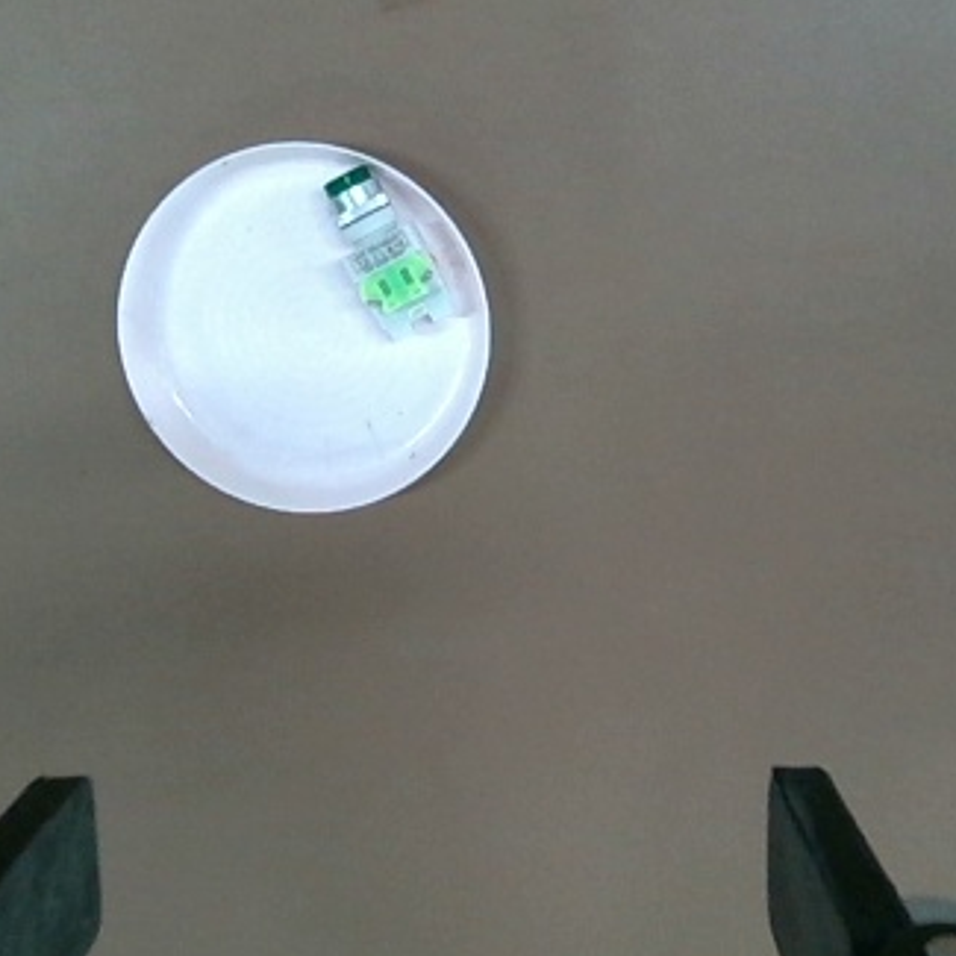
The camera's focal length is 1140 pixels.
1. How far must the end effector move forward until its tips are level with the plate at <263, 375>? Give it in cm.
42.1 centimeters.
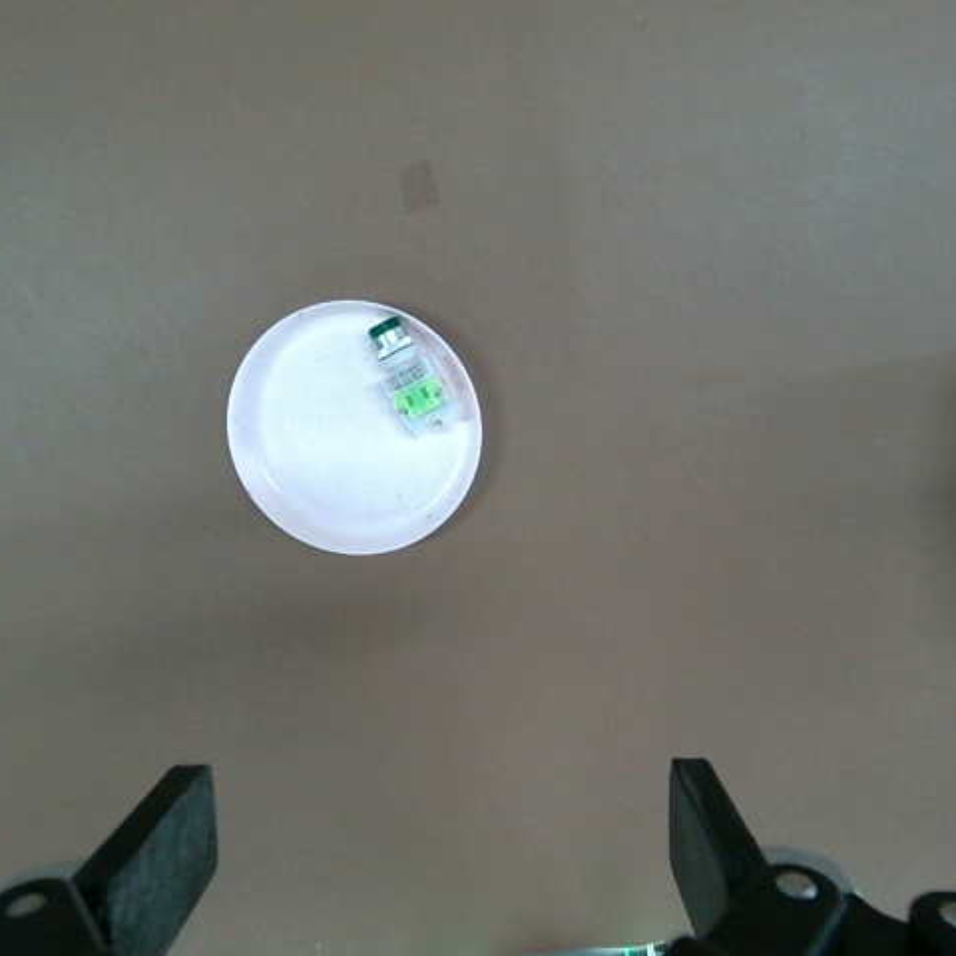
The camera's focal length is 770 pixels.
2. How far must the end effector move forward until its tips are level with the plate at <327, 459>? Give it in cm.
41.8 centimeters.
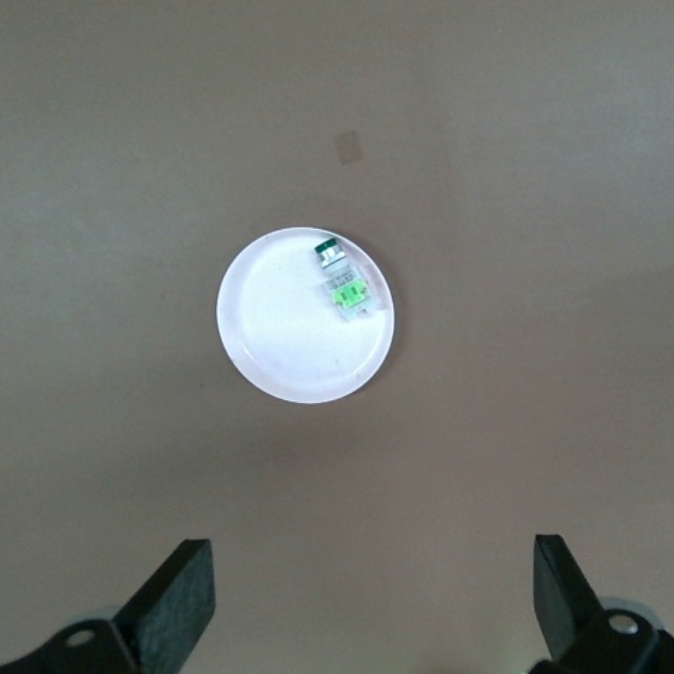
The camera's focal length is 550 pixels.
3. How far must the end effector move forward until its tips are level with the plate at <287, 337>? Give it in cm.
42.5 centimeters.
